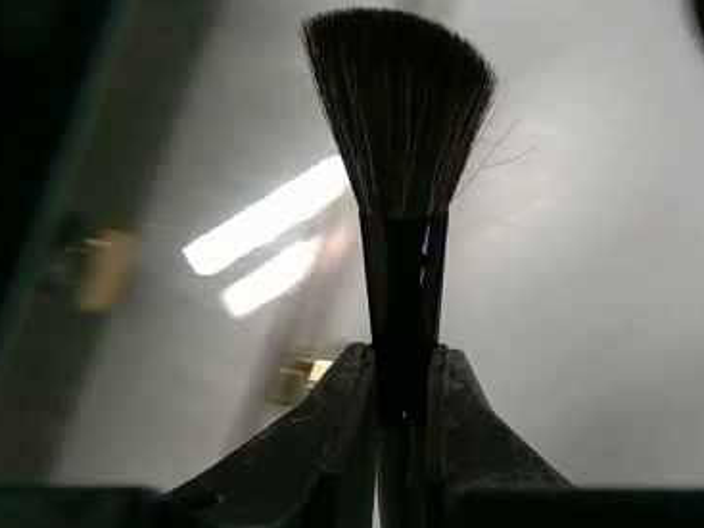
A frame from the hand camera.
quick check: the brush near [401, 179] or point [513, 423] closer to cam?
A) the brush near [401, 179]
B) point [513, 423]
A

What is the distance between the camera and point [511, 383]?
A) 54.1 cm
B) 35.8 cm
B

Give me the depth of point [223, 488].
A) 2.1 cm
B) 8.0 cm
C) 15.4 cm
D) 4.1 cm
B

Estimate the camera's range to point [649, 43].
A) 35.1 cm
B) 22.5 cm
A

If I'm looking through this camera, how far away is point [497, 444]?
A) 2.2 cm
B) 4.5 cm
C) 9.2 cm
C

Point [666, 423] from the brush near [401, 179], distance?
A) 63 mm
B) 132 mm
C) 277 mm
C

